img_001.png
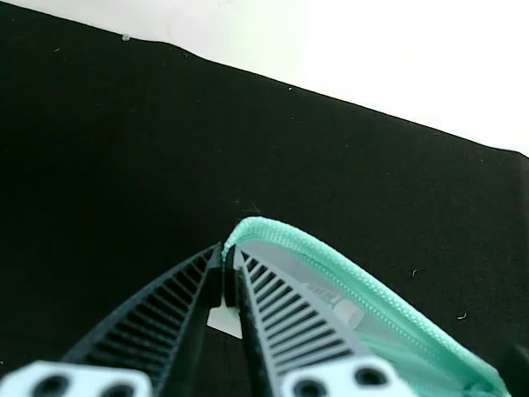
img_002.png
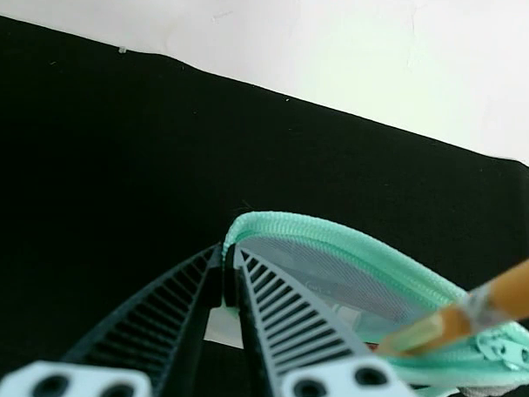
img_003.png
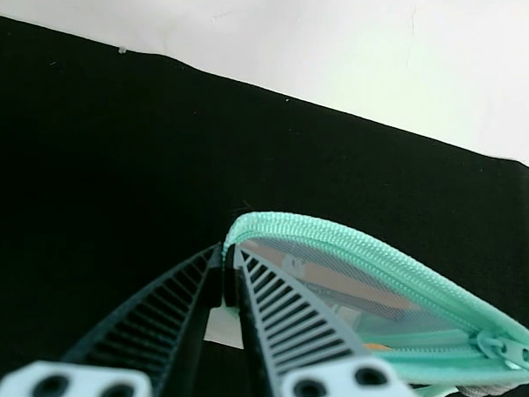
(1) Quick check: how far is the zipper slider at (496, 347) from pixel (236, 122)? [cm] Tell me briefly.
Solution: I get 20.2 cm.
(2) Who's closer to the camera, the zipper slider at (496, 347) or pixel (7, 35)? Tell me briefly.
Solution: The zipper slider at (496, 347), it seems.
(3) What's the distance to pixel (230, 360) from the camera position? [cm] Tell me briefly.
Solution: Its depth is about 24.1 cm.
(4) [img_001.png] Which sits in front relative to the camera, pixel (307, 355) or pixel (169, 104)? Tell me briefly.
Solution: pixel (307, 355)
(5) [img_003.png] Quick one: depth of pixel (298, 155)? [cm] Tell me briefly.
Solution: 28.3 cm, roughly.
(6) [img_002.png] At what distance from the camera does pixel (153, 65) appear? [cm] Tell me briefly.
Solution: Its depth is about 27.5 cm.
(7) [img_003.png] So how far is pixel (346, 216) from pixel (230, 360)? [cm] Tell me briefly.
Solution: Around 12.2 cm.
